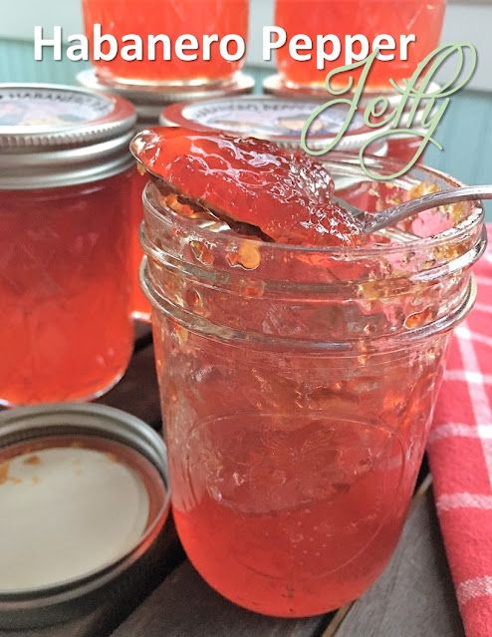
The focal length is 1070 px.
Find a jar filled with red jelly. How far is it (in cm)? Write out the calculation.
Location: (297, 373)
Edges: (285, 616), (317, 169)
Size in the image = sqrt((317 - 285)^2 + (616 - 169)^2) = 448 px
True size: about 9.9 cm
Depth = focal length * true size / size in the image = 1070 * 9.9 / 448 = 23.6 cm
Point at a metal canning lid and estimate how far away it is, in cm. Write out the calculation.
Location: (268, 120)
Edges: (164, 110), (373, 134)
Size in the image = sqrt((373 - 164)^2 + (134 - 110)^2) = 210 px
True size: about 6.4 cm
Depth = focal length * true size / size in the image = 1070 * 6.4 / 210 = 32.6 cm
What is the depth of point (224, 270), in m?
0.222
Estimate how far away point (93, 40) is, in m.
0.349
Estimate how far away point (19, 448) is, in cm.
29.0
